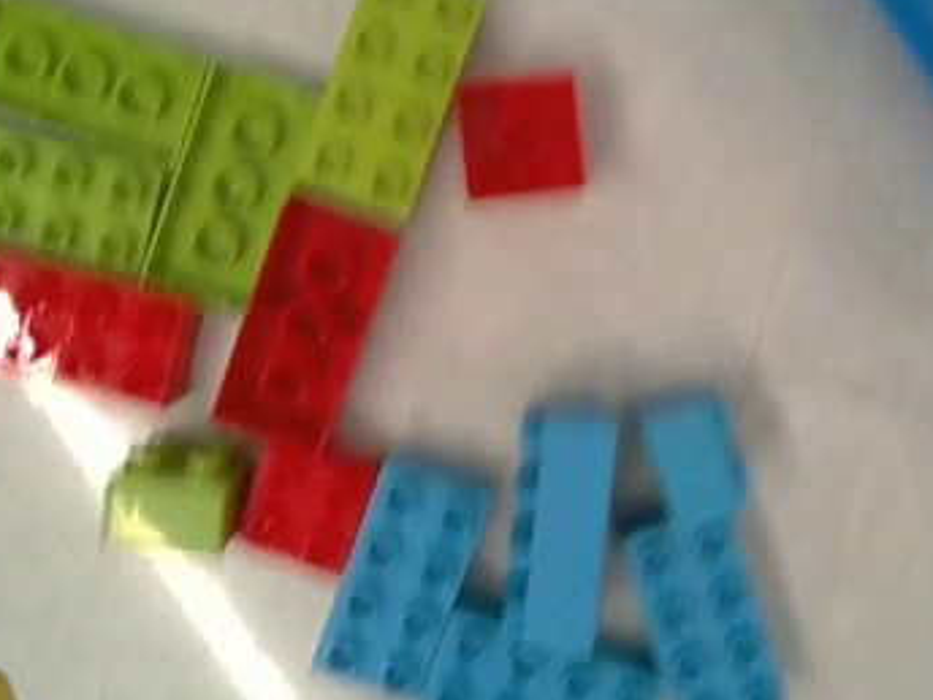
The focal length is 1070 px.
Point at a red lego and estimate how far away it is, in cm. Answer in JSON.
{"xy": [20, 313], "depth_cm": 28.5}
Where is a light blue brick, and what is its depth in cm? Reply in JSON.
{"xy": [429, 511], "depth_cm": 29.2}
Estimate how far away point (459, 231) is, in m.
0.303
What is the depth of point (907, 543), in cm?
31.6
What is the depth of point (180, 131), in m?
0.291
